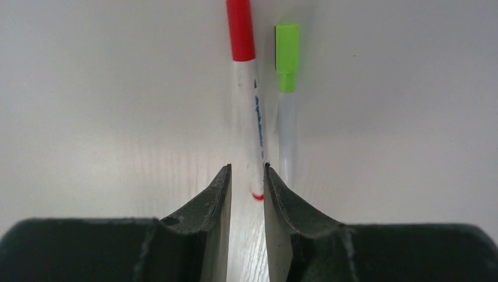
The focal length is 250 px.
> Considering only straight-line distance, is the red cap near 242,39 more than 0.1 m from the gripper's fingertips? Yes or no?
No.
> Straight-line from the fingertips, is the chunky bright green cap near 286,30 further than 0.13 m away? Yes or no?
No.
